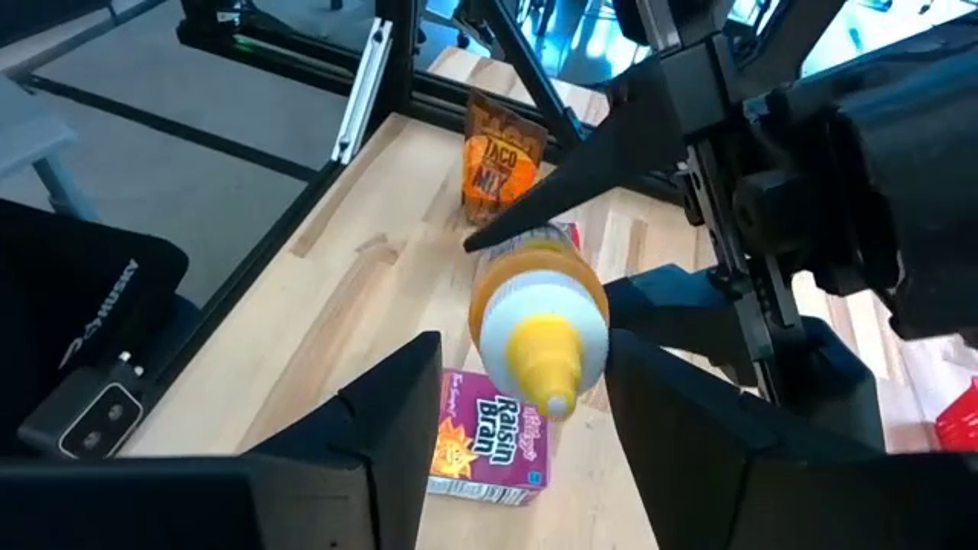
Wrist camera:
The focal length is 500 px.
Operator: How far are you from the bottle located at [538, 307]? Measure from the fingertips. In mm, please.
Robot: I'd put it at 13 millimetres.
